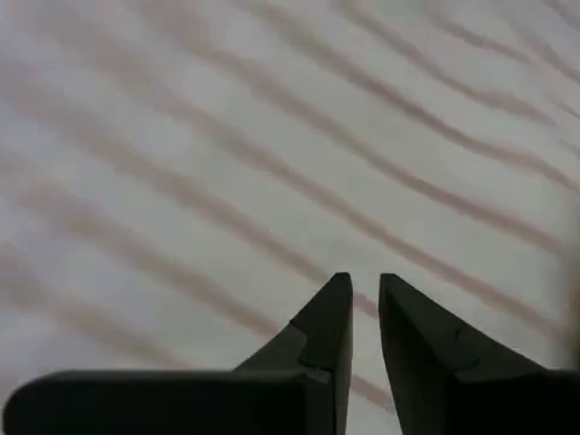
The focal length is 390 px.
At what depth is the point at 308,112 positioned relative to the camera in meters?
0.194

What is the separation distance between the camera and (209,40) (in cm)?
19.4

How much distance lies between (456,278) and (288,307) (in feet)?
0.283

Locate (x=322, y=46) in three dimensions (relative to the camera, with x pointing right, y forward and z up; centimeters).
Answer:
(1.7, 20.0, 8.8)

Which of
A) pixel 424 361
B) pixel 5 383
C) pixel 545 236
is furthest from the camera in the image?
pixel 545 236

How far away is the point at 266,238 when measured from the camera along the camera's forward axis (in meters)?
0.182

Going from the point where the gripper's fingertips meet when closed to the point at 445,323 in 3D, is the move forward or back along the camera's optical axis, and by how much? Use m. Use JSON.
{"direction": "back", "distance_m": 0.036}

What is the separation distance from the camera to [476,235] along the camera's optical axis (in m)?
0.196

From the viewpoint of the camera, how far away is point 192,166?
0.602 feet

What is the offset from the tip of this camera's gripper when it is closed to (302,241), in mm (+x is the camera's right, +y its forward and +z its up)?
(-15, 76, 9)

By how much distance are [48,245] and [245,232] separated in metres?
0.080

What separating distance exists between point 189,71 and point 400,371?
6.50 inches

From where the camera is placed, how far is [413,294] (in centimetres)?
8.8

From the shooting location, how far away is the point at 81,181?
0.580 feet

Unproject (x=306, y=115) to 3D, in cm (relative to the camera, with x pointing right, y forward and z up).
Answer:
(0.9, 19.4, 5.0)

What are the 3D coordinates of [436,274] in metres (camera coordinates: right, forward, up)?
(0.074, 0.189, -0.029)

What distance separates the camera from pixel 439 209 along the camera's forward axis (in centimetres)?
19.5

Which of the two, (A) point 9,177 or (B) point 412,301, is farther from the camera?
(A) point 9,177

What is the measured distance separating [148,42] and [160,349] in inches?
5.47

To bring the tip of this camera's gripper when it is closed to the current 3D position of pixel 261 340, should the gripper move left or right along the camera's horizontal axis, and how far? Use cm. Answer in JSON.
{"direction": "left", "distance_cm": 3.4}

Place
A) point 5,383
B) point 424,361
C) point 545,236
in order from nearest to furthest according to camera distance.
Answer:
point 424,361, point 5,383, point 545,236

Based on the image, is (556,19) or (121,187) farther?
(556,19)

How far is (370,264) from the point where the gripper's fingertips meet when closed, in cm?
8.0

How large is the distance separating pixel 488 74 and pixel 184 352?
0.215 metres

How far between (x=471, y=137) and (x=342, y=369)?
0.593 feet

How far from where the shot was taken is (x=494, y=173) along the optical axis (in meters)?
0.203

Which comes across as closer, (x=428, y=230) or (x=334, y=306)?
(x=334, y=306)
